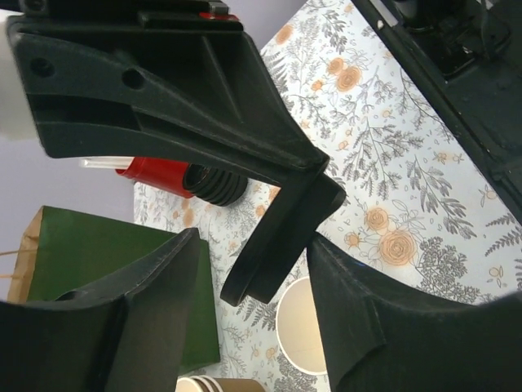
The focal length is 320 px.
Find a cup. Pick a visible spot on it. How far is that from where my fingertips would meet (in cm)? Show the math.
Where the fingertips would meet: pixel (251, 237), depth ~ 14.9 cm
Cup: pixel (296, 316), depth ~ 34.2 cm
Ahead = object depth - fingertip depth = 34.2 - 14.9 = 19.3 cm
Right of the fingertips ~ 4.6 cm
Down from the fingertips ~ 10.8 cm
Total distance = sqrt(ahead**2 + right**2 + down**2) = sqrt(19.3**2 + 4.6**2 + 10.8**2) = 22.6 cm
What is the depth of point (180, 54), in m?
0.149
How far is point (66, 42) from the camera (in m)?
0.117
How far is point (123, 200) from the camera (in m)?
0.897
